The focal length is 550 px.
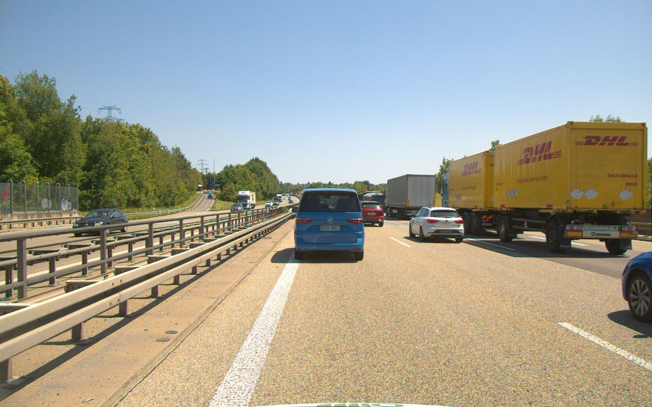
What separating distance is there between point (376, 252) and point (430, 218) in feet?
19.4

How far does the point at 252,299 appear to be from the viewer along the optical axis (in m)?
8.81

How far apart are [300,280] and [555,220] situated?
11.0 m

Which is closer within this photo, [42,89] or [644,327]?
[644,327]

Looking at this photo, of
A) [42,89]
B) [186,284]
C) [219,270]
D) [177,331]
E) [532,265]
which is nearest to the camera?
[177,331]

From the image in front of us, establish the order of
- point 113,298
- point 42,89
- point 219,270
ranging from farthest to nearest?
1. point 42,89
2. point 219,270
3. point 113,298

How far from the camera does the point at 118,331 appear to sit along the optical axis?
6.21 m

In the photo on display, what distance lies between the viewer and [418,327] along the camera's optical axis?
22.7 ft

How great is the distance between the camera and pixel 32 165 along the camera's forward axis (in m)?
53.7

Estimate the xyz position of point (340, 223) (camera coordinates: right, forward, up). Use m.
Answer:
(0.22, 13.97, -0.56)

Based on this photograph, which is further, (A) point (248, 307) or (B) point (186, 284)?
(B) point (186, 284)

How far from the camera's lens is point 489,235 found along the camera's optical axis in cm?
2671

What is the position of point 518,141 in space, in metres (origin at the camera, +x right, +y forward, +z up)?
(7.39, 21.67, 2.21)

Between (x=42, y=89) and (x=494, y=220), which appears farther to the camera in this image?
(x=42, y=89)

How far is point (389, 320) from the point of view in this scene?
7.40 metres

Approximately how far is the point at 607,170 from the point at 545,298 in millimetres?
9737

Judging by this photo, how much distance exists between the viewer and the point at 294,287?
10106mm

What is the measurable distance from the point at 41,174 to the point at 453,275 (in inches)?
2103

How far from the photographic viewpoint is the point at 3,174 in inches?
1915

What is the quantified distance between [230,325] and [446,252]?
11.8 meters

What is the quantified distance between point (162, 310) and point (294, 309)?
1843 mm

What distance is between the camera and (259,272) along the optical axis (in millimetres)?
12213

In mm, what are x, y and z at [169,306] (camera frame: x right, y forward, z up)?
(-2301, 7779, -1439)
